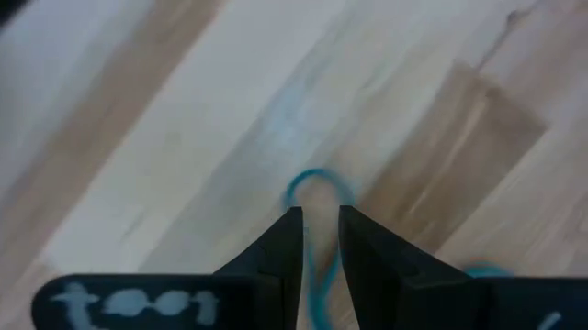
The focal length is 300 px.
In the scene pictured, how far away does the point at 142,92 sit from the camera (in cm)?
13.3

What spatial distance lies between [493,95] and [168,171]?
0.439 ft

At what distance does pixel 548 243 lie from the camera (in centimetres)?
10.5

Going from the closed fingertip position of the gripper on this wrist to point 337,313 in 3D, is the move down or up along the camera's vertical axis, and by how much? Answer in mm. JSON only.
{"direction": "down", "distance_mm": 39}

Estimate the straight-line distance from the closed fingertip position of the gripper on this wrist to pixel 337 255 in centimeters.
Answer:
1.9

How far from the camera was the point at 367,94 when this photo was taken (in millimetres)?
116

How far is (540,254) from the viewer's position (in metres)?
0.106

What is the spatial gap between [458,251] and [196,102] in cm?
12.1

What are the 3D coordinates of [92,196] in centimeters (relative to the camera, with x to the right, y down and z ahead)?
(-9.5, 1.3, 13.7)

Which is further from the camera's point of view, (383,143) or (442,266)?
(383,143)

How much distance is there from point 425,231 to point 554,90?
68mm

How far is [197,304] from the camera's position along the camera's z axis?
36 mm

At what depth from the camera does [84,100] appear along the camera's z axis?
0.454ft

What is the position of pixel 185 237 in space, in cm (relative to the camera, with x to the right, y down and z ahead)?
(-4.8, 3.1, 12.9)

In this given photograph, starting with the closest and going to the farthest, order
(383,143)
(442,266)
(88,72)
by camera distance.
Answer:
(442,266) → (383,143) → (88,72)

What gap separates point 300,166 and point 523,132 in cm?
8.3

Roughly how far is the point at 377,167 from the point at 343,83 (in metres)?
0.036

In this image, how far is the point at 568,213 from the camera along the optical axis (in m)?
0.104

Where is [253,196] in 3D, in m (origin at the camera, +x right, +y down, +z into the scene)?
(-0.018, 0.012, 0.124)

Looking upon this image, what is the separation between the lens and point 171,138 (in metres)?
0.130

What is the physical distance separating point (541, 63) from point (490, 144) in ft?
0.110

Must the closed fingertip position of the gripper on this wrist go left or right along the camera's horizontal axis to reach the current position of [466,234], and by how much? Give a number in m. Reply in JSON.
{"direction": "right", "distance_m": 0.053}

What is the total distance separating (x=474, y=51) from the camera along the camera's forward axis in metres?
0.110

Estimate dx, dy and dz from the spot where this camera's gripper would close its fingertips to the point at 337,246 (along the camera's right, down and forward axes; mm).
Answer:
(6, 12, 8)

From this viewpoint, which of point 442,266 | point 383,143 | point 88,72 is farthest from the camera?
point 88,72

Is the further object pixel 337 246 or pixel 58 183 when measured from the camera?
pixel 58 183

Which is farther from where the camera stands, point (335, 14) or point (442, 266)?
point (335, 14)
